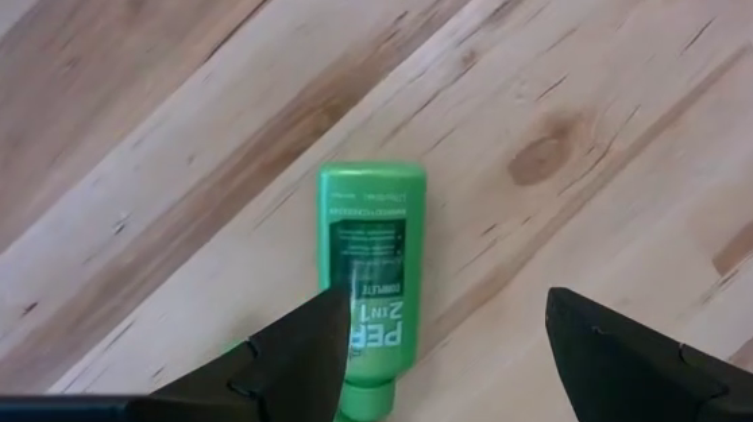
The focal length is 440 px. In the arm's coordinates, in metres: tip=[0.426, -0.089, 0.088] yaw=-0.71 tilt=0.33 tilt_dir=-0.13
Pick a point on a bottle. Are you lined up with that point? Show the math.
Bottle: pixel (370, 192)
Spot straight below the gripper: (399, 267)
Error right in the image ≈ -0.010 m
Error up in the image ≈ 0.027 m
Image right, in the arm's axes = (cos(yaw), sin(yaw)) = (cos(-0.71), sin(-0.71)) = (0.758, -0.652)
Image up, in the arm's axes = (-sin(yaw), cos(yaw)) = (0.652, 0.758)
Move = error right * image right + error up * image up = -0.010 * (0.758, -0.652) + 0.027 * (0.652, 0.758) = (0.010, 0.027) m
Goal = tip + move = (0.426, -0.089) + (0.010, 0.027) = (0.436, -0.062) m
Distance to move = sqrt(0.010^2 + 0.027^2) = 0.029 m
Lined up (within 0.02 m)? 0.029 >= 0.02, so no
